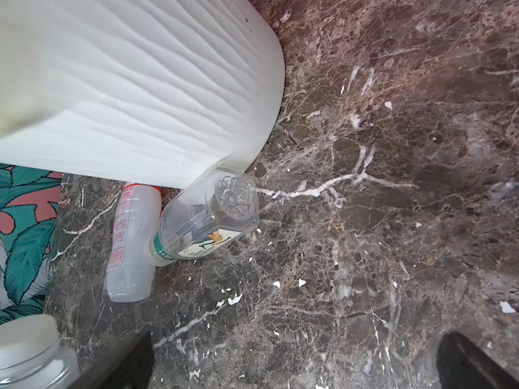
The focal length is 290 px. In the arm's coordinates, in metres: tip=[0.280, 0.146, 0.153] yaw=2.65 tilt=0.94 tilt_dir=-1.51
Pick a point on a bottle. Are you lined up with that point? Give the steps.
Bottle: pixel (212, 212)
Spot straight below the gripper: (412, 308)
Error right in the image ≈ -0.145 m
Error up in the image ≈ 0.070 m
Image right, in the arm's axes = (cos(yaw), sin(yaw)) = (cos(2.65), sin(2.65)) = (-0.882, 0.472)
Image up, in the arm's axes = (-sin(yaw), cos(yaw)) = (-0.472, -0.882)
Move = error right × image right + error up × image up = -0.145 × (-0.882, 0.472) + 0.070 × (-0.472, -0.882) = (0.095, -0.130) m
Goal = tip + move = (0.280, 0.146) + (0.095, -0.130) = (0.375, 0.016) m
Length of the move = √(0.095² + (-0.130)²) = 0.161 m
Lined up (within 0.02 m)? 0.161 ≥ 0.02, so no
